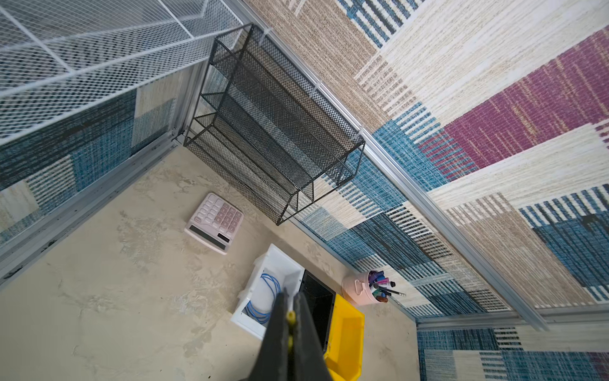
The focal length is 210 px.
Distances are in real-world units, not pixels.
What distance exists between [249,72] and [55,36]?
33.1 cm

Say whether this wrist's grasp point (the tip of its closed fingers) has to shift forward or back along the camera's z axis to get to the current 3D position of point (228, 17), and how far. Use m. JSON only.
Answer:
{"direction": "forward", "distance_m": 0.293}

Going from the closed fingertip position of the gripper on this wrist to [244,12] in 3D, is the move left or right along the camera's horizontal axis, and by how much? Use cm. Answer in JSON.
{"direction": "left", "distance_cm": 9.1}

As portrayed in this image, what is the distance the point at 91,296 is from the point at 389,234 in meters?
0.758

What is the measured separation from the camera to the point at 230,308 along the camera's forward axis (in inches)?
20.34

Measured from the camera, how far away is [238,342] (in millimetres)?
496

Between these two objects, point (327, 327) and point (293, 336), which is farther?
point (327, 327)

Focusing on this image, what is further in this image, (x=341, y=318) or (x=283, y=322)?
(x=341, y=318)

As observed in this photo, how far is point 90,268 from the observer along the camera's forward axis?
412 millimetres

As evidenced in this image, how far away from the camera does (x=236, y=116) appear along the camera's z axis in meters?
0.592

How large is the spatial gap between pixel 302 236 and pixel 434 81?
0.547 meters

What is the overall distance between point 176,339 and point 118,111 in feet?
1.481

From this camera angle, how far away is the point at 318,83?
1.447ft

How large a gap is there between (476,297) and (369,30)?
87.6 cm

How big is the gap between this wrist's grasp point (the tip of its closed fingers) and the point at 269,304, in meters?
0.541

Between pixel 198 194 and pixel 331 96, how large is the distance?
0.428 metres

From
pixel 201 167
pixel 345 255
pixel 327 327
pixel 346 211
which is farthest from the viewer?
pixel 345 255

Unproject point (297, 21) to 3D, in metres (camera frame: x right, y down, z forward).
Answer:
(0.011, -0.301, 0.422)

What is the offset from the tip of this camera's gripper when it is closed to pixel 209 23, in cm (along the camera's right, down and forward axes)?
(-13.9, -30.6, 26.8)

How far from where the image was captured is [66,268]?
394 millimetres

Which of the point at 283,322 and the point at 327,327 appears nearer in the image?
the point at 283,322

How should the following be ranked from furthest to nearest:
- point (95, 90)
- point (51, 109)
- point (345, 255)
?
point (345, 255) → point (95, 90) → point (51, 109)

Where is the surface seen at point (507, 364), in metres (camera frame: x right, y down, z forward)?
(0.675, 0.528, 0.668)

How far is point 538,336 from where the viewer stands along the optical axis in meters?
0.653

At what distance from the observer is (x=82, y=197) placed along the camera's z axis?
0.478m

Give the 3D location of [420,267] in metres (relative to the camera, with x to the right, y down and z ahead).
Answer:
(0.450, 0.273, 0.746)

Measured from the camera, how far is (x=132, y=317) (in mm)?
414
